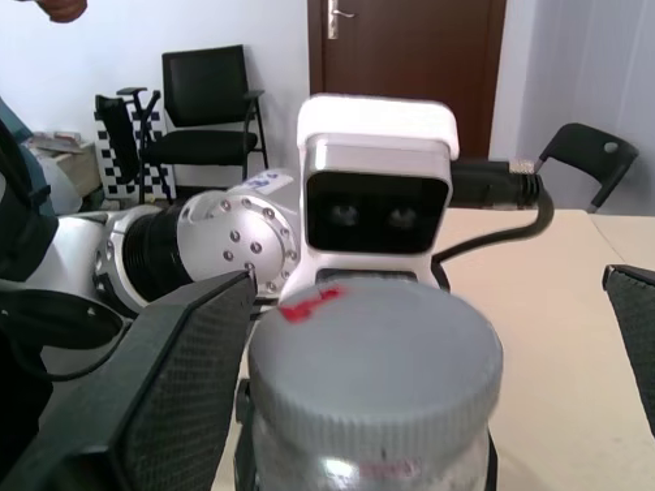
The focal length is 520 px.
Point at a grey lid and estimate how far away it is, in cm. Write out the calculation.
Position in the image: (370, 367)
Endpoints: (250, 369), (501, 369)
Size in the image = 501 - 250 = 251 px
Physical size ≈ 4.3 cm
Depth = focal length · physical size / size in the image = 520 · 4.3 / 251 = 8.9 cm
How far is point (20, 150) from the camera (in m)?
0.268
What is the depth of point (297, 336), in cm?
9.2
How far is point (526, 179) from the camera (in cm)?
17.0
